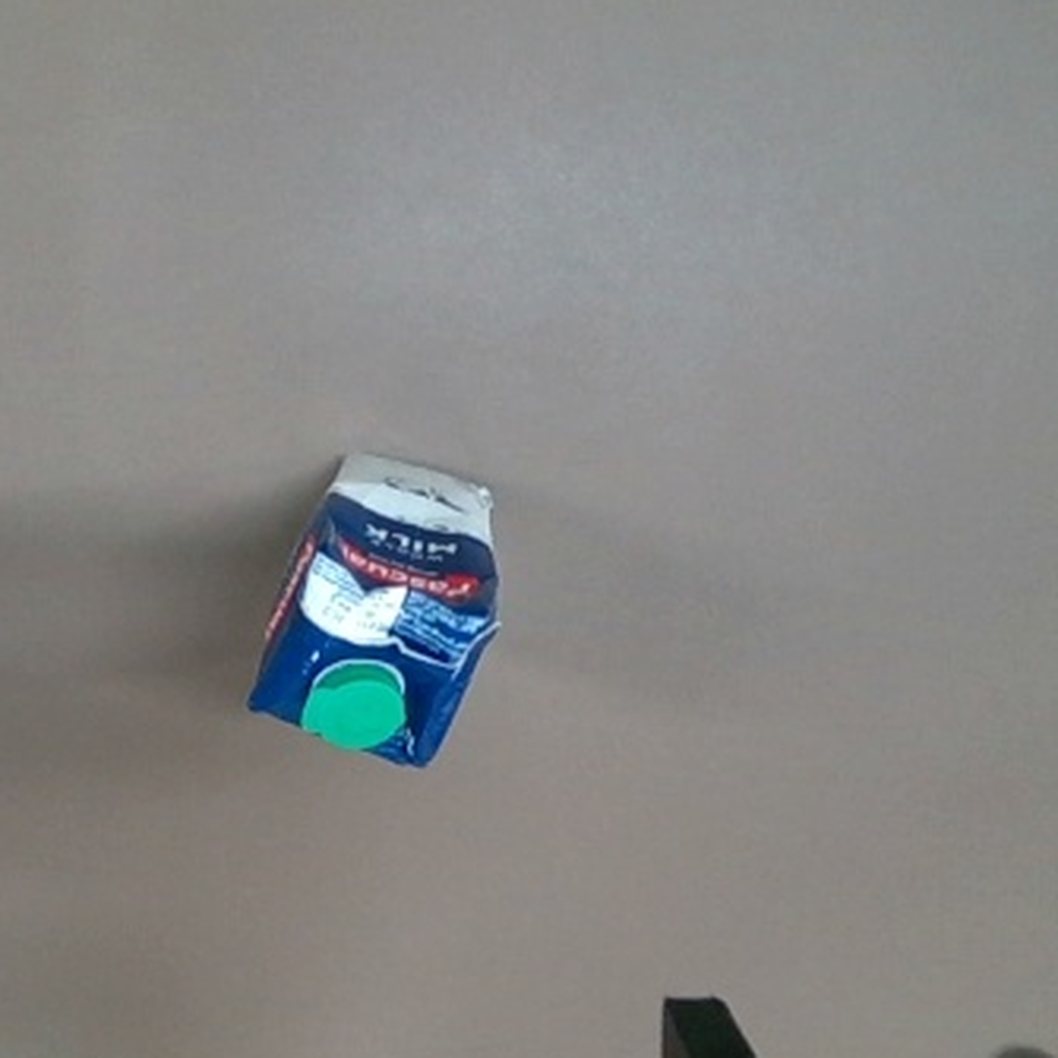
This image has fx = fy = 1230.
estimated width of the green cap seen at (358, 696): 32 mm
